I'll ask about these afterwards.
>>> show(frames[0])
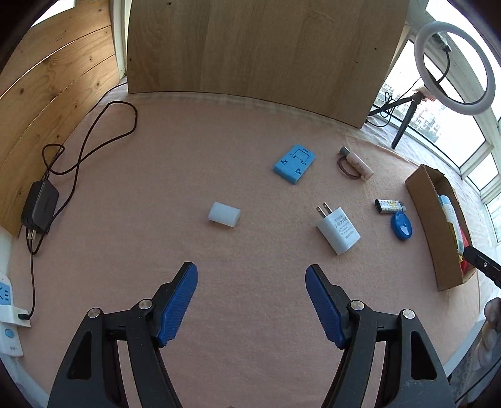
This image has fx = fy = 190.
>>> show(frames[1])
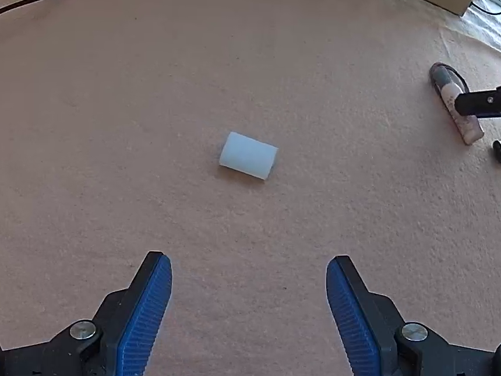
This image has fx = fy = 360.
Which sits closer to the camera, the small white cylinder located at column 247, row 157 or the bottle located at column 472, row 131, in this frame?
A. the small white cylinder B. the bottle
A.

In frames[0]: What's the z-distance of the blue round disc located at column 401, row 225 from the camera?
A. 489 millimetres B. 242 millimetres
B.

